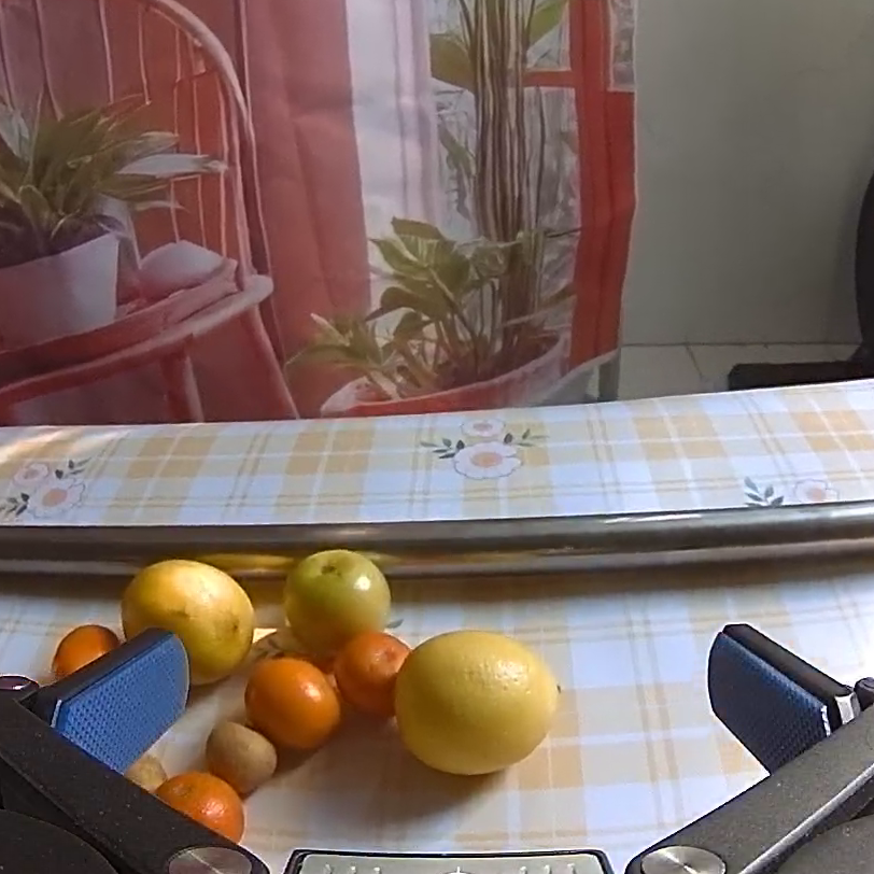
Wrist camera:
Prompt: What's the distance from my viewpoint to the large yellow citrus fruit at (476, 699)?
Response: 275 mm.

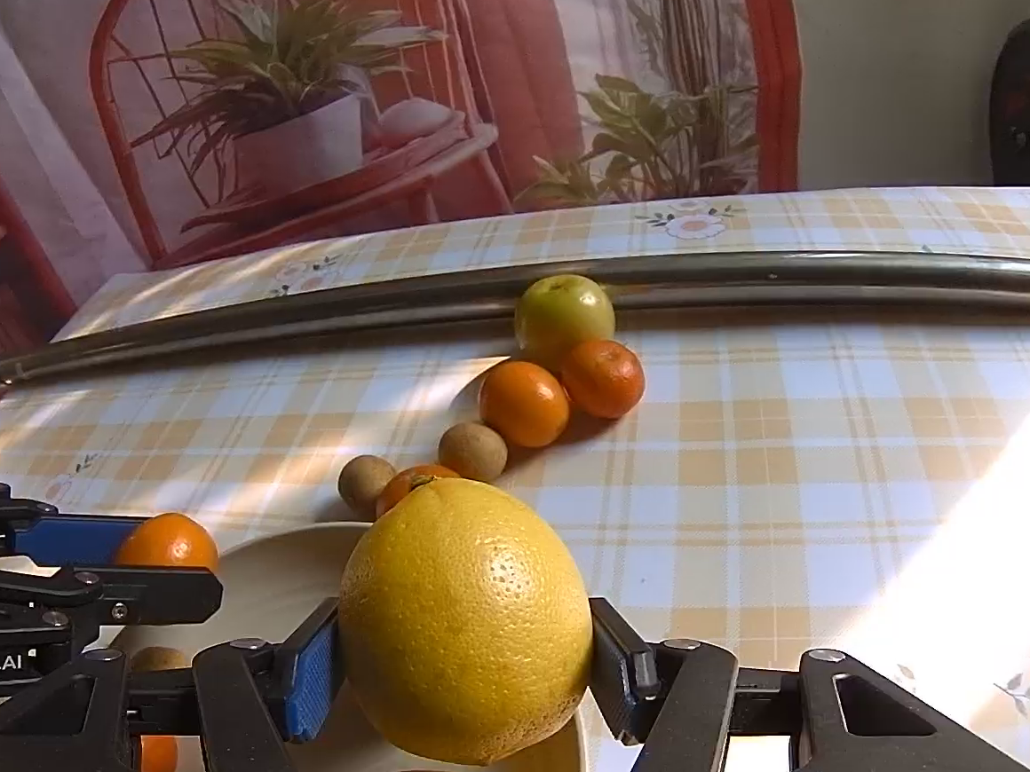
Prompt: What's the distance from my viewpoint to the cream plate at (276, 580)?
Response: 254 mm.

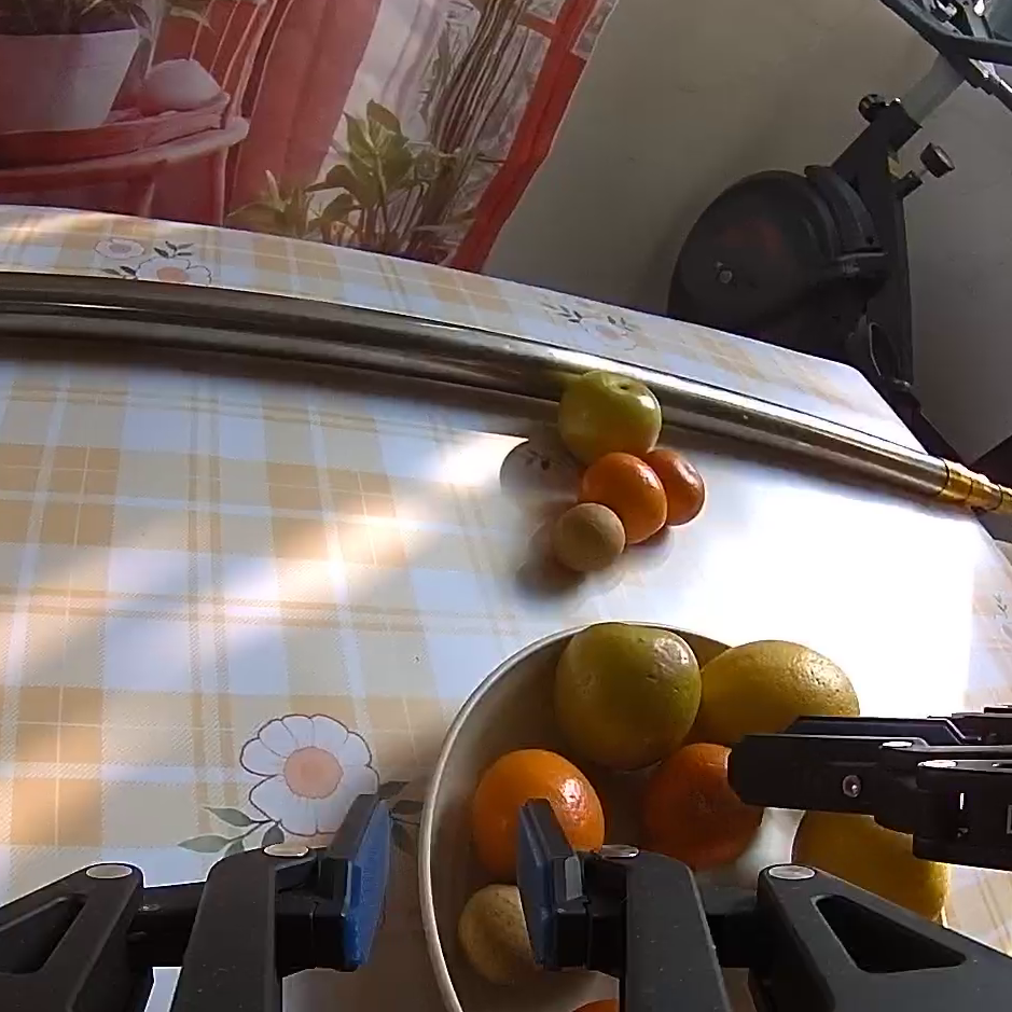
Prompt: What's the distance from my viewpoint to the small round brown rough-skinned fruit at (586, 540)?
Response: 307 mm.

